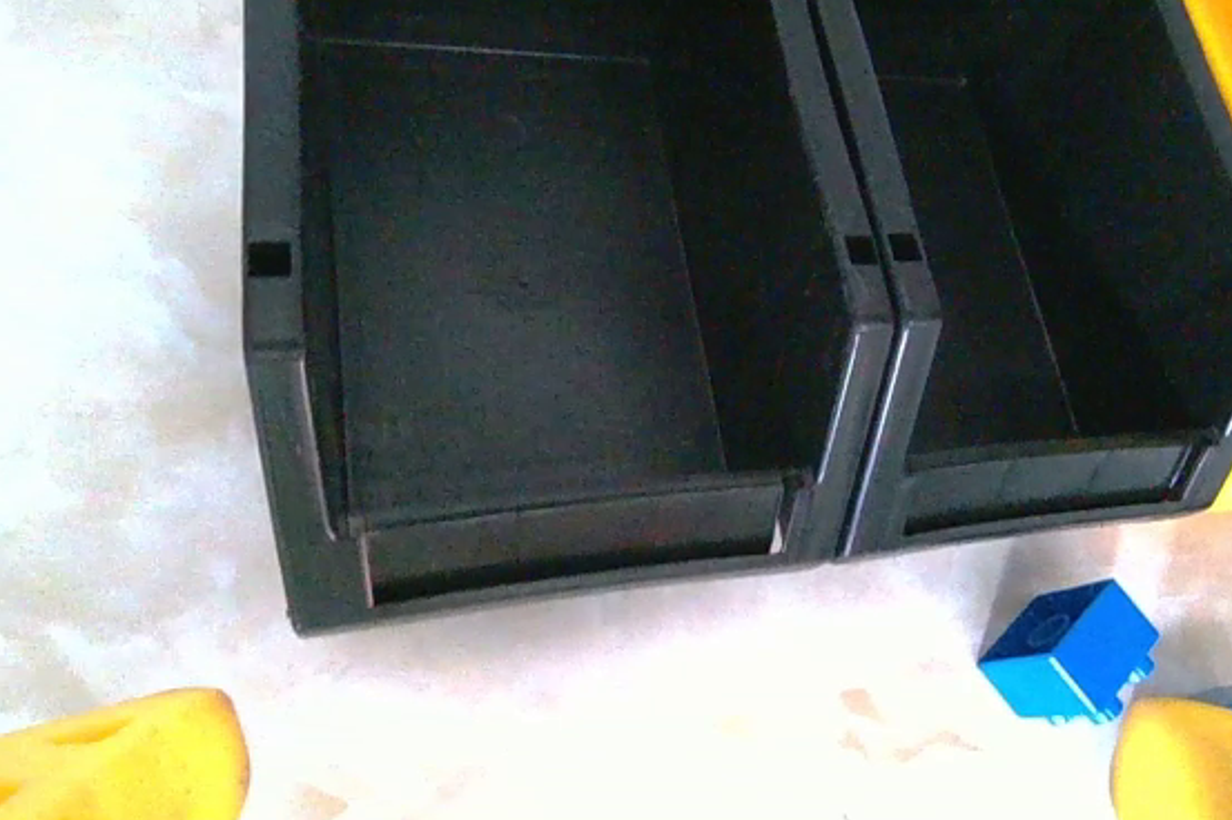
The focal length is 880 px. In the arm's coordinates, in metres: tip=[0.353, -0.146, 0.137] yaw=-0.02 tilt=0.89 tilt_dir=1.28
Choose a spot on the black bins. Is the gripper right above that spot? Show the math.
Black bins: at (843, 304)
Where the gripper would land: (506, 760)
Offset right in the image ≈ 0.049 m
Offset up in the image ≈ 0.086 m
Image right, in the arm's axes = (cos(yaw), sin(yaw)) = (cos(-0.02), sin(-0.02)) = (1.000, -0.020)
Image up, in the arm's axes = (-sin(yaw), cos(yaw)) = (0.020, 1.000)
Move = offset right × image right + offset up × image up = 0.049 × (1.000, -0.020) + 0.086 × (0.020, 1.000) = (0.051, 0.085) m
New position = tip + move = (0.353, -0.146) + (0.051, 0.085) = (0.404, -0.061) m
Distance to move = √(0.051² + 0.085²) = 0.099 m
Lined up (within 0.02 m)? 0.099 ≥ 0.02, so no
